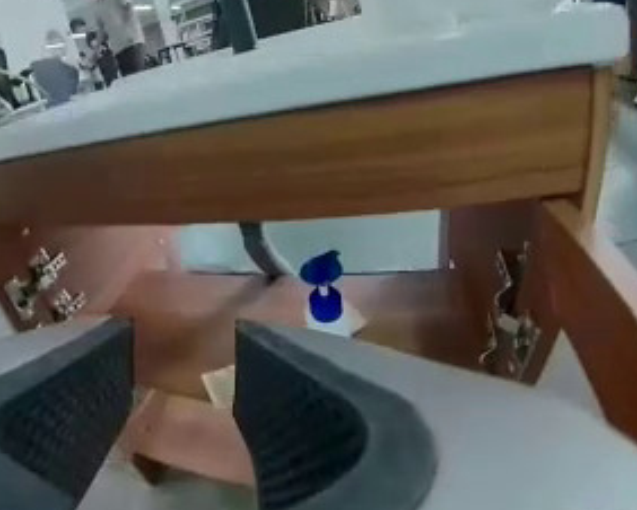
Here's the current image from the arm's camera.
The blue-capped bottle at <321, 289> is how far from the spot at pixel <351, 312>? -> about 18.0 centimeters
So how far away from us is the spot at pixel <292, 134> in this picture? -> about 19.1 centimeters
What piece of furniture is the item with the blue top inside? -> Cabinet
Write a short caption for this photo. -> Gripper reaching toward a cabinet under a counter
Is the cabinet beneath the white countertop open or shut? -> Open
